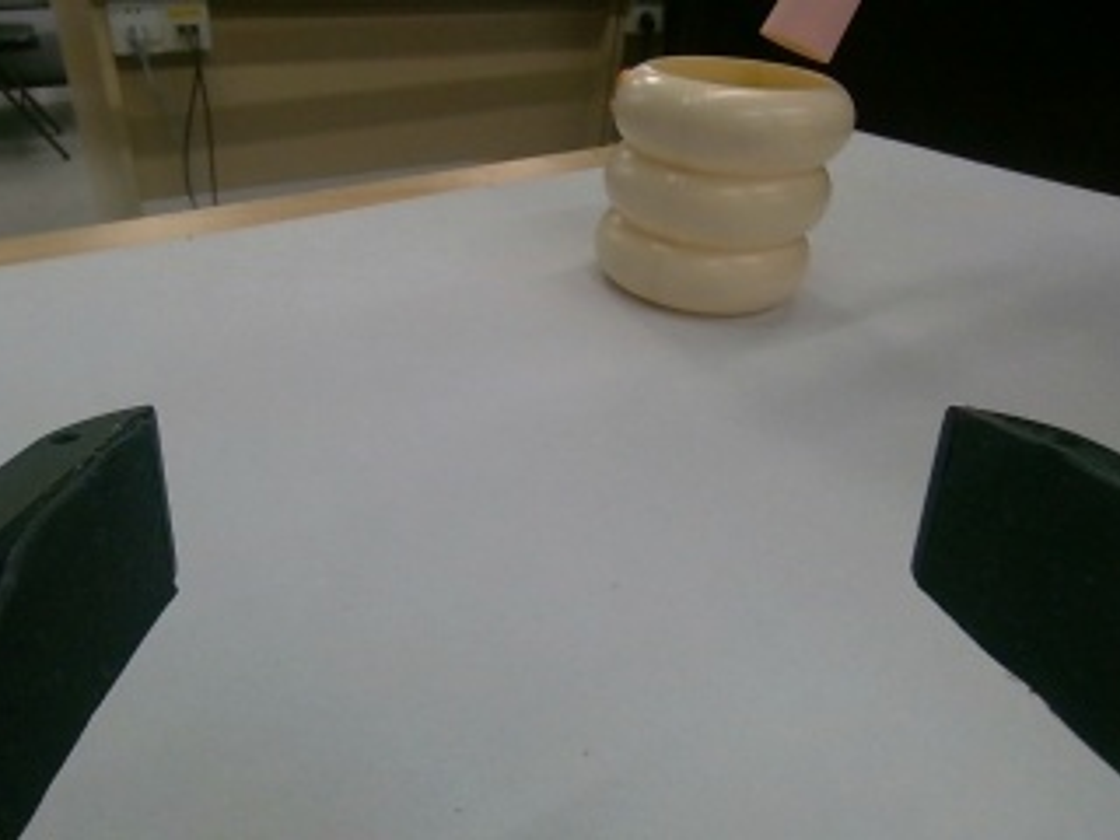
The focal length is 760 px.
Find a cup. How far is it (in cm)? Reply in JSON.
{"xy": [733, 124], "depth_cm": 30.5}
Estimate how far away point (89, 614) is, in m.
0.074
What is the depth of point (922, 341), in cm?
35.2
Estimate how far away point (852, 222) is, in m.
0.483
